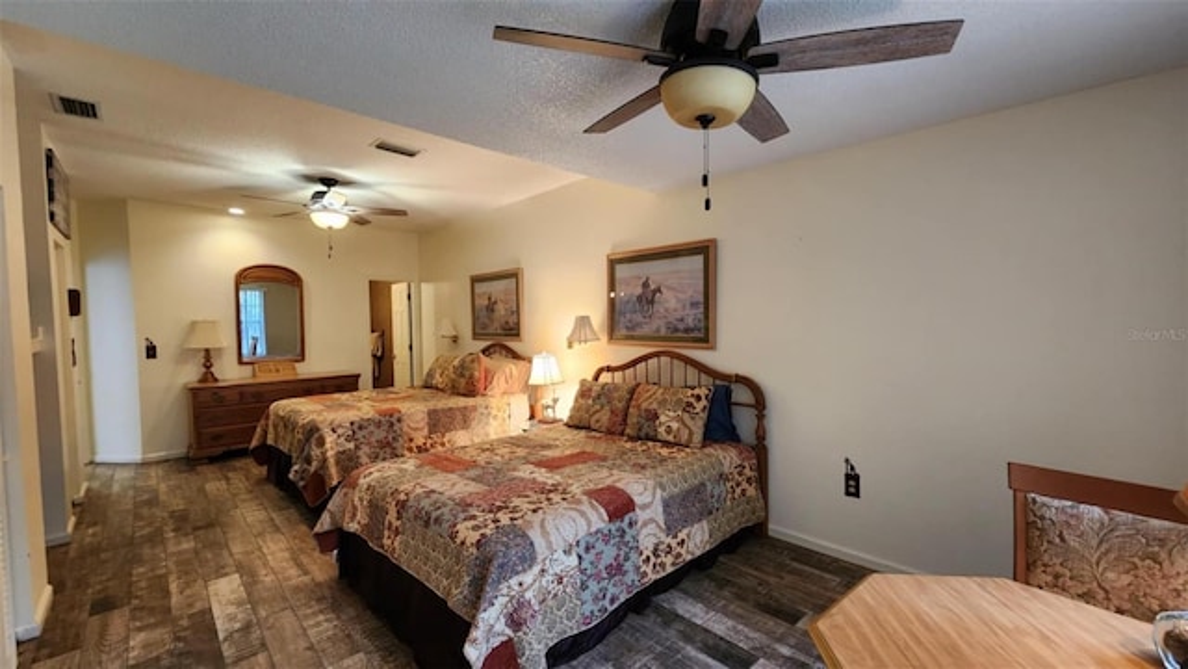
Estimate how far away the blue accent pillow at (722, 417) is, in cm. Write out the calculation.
Opposite edges: (722, 384), (722, 443)
True span ~ 38.1 cm
Span in the image = 443 - 384 = 59 px
Focal length ~ 490 px
Distance = focal length * true span / span in the image = 490 * 38.1 / 59 = 316.4 cm
